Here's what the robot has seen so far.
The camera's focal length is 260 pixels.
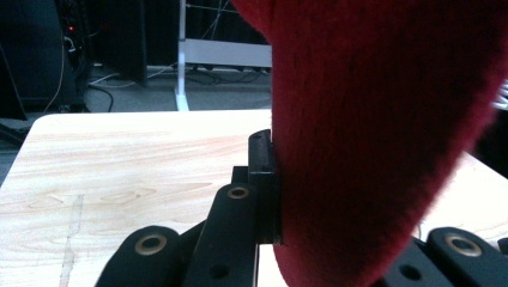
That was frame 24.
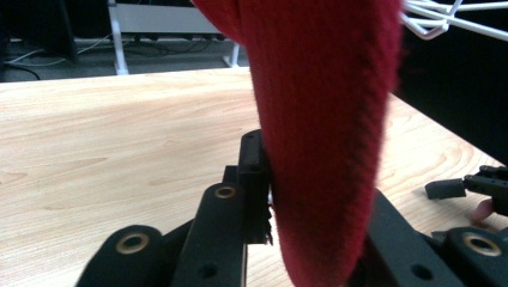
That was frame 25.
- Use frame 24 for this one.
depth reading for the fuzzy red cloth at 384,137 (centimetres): 4.4
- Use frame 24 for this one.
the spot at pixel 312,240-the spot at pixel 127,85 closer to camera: spot at pixel 312,240
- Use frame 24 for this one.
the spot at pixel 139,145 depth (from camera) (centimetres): 38.5
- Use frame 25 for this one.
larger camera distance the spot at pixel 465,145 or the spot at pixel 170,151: spot at pixel 465,145
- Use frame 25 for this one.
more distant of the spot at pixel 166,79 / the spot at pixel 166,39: spot at pixel 166,39
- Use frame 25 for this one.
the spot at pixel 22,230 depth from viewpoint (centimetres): 21.3
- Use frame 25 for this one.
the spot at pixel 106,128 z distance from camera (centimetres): 32.2
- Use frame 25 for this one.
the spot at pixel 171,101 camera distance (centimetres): 39.3
